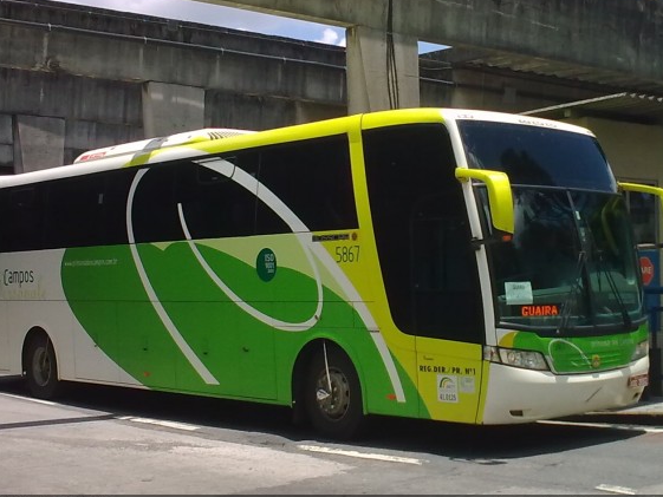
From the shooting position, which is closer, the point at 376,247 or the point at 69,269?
the point at 376,247

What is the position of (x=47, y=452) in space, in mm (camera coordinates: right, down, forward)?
(-2994, 2158, 10072)

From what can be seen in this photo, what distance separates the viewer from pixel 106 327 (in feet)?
45.2

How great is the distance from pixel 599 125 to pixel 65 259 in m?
12.1

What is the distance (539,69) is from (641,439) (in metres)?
11.0

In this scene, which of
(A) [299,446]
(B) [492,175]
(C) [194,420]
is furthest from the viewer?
(C) [194,420]

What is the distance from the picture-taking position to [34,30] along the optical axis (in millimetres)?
20875

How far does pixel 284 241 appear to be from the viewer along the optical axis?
11.1m

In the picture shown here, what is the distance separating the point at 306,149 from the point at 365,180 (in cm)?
105

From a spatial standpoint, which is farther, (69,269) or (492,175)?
(69,269)

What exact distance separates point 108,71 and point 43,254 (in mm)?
8066

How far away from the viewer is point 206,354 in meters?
12.1

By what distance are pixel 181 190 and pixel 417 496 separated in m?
6.05

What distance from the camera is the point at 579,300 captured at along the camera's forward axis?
31.6 ft

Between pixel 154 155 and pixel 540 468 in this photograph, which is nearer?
pixel 540 468

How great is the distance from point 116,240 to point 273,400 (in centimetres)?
374

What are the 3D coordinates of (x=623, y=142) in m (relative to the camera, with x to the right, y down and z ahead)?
(6.56, -2.39, 21.68)

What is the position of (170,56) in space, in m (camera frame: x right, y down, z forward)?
(-3.80, -4.55, 22.61)

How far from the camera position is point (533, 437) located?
10744 millimetres

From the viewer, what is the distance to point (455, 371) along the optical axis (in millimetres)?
9413

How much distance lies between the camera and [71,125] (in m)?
30.6

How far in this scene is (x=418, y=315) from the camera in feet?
31.9

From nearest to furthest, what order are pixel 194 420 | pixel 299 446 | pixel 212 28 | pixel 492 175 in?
pixel 492 175
pixel 299 446
pixel 194 420
pixel 212 28
